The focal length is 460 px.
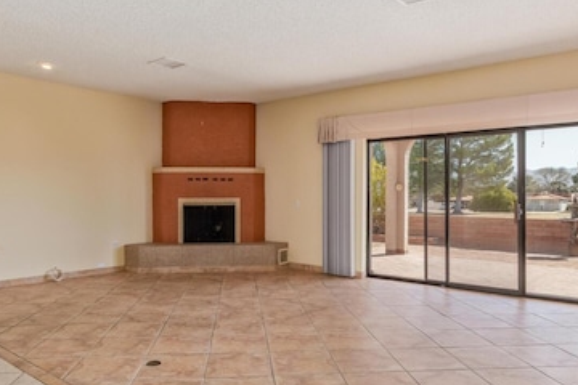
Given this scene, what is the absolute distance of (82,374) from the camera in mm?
3190

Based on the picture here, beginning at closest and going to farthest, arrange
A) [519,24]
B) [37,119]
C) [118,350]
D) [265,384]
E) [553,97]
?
[265,384]
[118,350]
[519,24]
[553,97]
[37,119]

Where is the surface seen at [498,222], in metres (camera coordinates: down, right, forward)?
(0.39, 2.69, 6.00)

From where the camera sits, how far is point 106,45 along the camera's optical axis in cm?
486

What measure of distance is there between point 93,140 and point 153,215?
1.60 meters

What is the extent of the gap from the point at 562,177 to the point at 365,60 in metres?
2.70

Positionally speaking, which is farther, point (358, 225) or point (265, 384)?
point (358, 225)

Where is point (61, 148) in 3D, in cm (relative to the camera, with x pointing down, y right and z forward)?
(-64, -334, 663)

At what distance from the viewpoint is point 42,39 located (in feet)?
15.2

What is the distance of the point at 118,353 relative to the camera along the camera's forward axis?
3614 millimetres

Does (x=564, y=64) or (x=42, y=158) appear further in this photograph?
(x=42, y=158)

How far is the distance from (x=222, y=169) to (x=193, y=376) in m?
4.89

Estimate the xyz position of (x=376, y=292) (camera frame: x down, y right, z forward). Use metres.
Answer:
(1.28, 1.10, 5.88)

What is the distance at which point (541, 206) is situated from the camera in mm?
5590

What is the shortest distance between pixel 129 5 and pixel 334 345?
333 cm

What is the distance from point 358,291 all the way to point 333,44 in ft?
10.1

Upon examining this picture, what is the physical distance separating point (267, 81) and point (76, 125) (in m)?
2.97

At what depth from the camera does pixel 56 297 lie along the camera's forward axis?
18.0 feet

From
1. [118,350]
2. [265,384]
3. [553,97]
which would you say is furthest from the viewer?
[553,97]

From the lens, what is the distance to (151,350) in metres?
3.70

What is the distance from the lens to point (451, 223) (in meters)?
6.19

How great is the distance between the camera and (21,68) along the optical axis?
5.75 metres

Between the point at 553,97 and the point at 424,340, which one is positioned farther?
the point at 553,97
